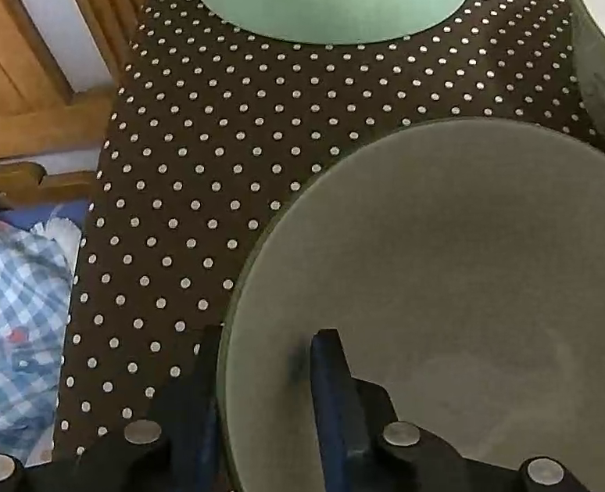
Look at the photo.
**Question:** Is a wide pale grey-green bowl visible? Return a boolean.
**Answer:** true

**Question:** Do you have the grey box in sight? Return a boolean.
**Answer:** false

